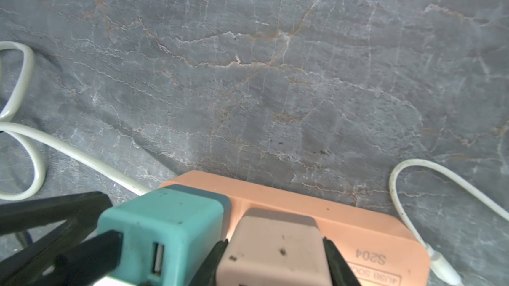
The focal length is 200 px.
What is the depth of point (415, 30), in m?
0.125
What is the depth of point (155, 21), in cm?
17.1
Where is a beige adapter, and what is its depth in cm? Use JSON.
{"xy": [272, 271], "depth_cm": 5.8}
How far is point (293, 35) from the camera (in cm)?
14.3
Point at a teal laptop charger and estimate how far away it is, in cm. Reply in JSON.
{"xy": [173, 223], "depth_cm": 7.4}
